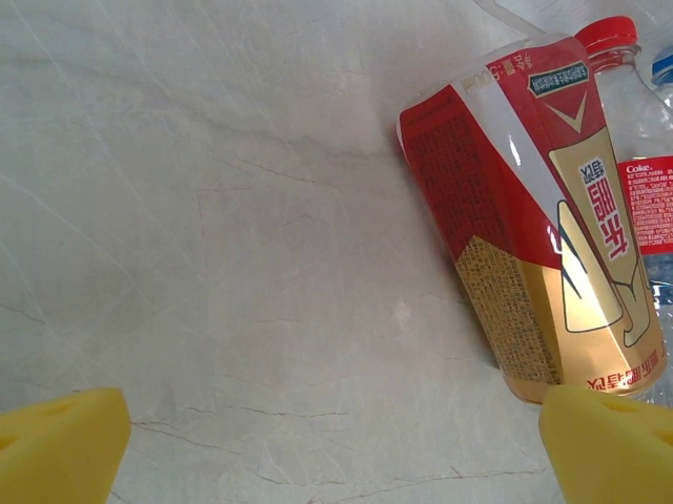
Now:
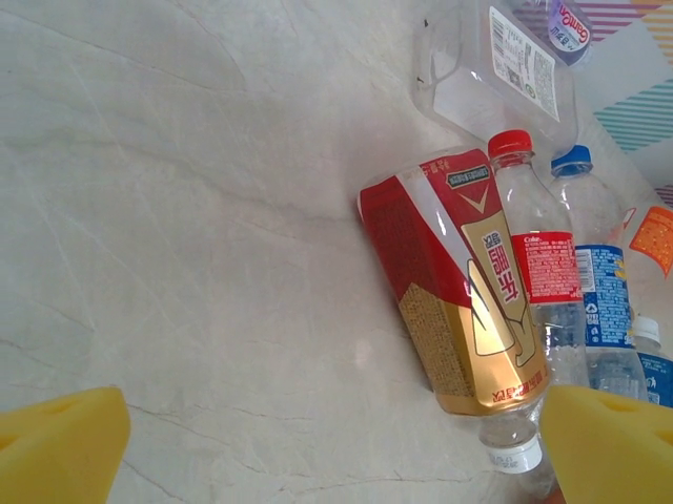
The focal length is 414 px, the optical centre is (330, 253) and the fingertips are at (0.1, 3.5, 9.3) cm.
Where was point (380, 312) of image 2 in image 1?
[430, 273]
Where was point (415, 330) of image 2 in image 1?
[478, 297]
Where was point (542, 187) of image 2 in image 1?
[650, 95]
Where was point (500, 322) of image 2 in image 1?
[602, 288]
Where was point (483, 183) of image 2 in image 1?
[579, 88]
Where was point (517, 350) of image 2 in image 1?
[626, 324]
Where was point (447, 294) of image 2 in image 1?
[525, 251]
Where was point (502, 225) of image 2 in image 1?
[605, 149]
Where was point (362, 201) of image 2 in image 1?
[403, 126]
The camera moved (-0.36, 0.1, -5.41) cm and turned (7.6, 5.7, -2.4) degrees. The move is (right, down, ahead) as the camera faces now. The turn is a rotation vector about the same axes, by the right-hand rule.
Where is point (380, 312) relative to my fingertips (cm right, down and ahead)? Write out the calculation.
Match in image 1: (430, 273)
Lens distortion: small
With the camera's turn undone = (430, 273) rotated by (-7.6, -5.7, 2.4) degrees = (386, 331)
Parallax in y = 331 - 312 = 19 px
Pixels from centre = 331 - 253 = 78 px
Depth = (focal length × move down - pixels from centre × move ahead) / parallax = (414 × 0.1 - 78 × (-5.41)) / 19 = (41.4 - (-421.98)) / 19 = 463.38 / 19 = 24.4 cm
Right of the camera = (x - centre x) × depth / focal length = (380 - 330) × 24.4 / 414 = 2.9 cm
Down from the camera = (y - centre y) × depth / focal length = (312 - 253) × 24.4 / 414 = 3.5 cm
From the fingertips = (right, down, depth) - fingertips = (2.9, 3.5, 24.4) - (0.1, 3.5, 9.3) = (2.8, 0.0, 15.1) cm
Between the fingers? no
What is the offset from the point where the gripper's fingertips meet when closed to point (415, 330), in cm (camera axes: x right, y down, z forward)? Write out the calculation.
Match in image 1: (478, 297)
Lens distortion: small
With the camera's turn undone = (478, 297) rotated by (-7.6, -5.7, 2.4) degrees = (433, 357)
Parallax in y = 357 - 330 = 27 px
Pixels from centre = 357 - 253 = 104 px
Depth = (focal length × move down - pixels from centre × move ahead) / parallax = (414 × 0.1 - 104 × (-5.41)) / 27 = (41.4 - (-562.64)) / 27 = 604.04 / 27 = 22.4 cm
Right of the camera = (x - centre x) × depth / focal length = (415 - 330) × 22.4 / 414 = 4.6 cm
Down from the camera = (y - centre y) × depth / focal length = (330 - 253) × 22.4 / 414 = 4.2 cm
From the fingertips = (right, down, depth) - fingertips = (4.6, 4.2, 22.4) - (0.1, 3.5, 9.3) = (4.5, 0.7, 13.1) cm
Between the fingers? no
